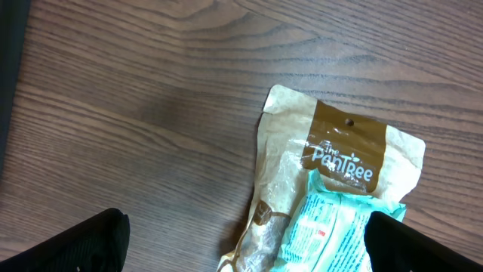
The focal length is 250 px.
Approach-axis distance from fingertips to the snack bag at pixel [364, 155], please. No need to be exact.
The snack bag at pixel [364, 155]: 0.11 metres.
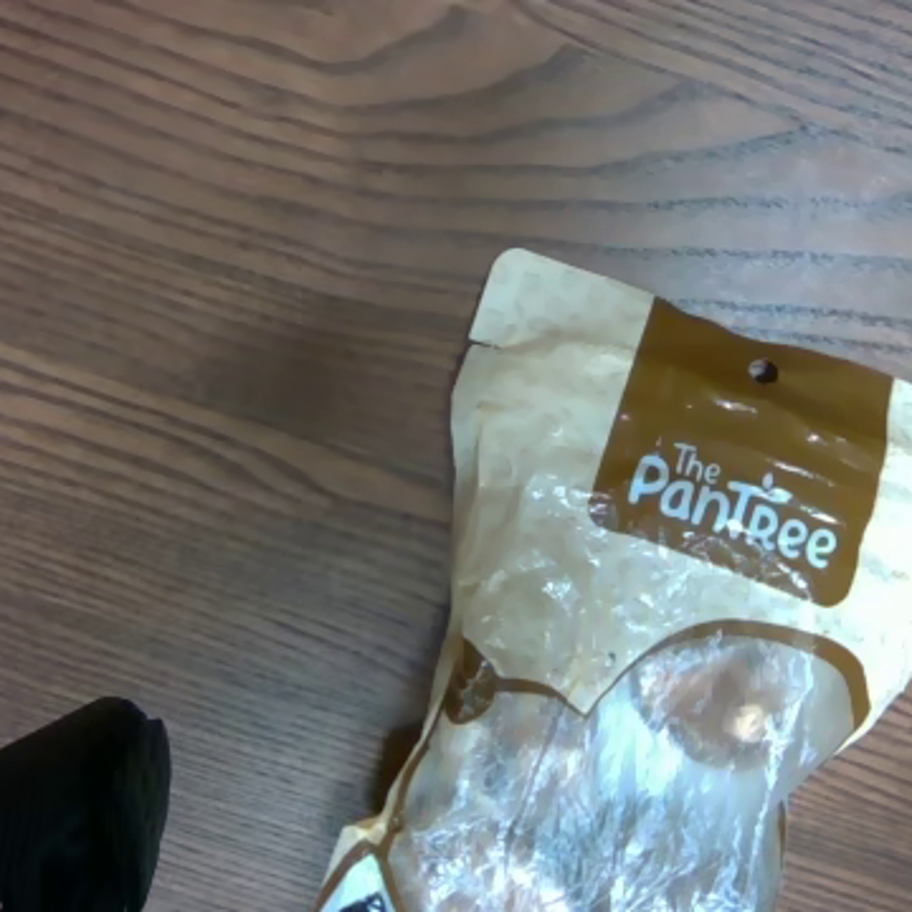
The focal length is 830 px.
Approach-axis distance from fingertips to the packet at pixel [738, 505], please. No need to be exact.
The packet at pixel [738, 505]: 0.11 metres.
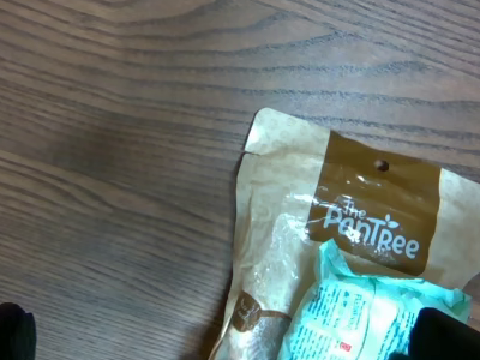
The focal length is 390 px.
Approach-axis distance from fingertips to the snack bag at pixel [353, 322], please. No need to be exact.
The snack bag at pixel [353, 322]: 0.07 metres.
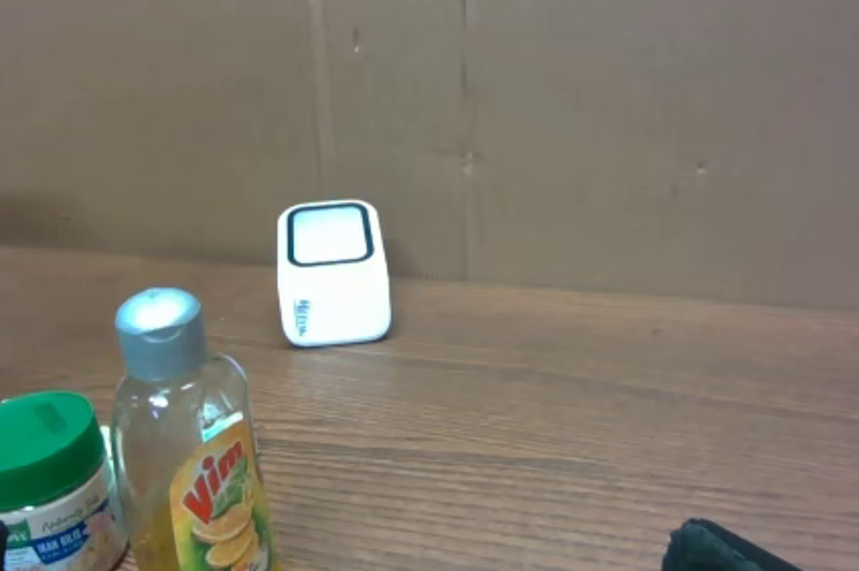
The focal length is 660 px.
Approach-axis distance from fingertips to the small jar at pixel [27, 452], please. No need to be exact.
The small jar at pixel [27, 452]: 0.17 metres.
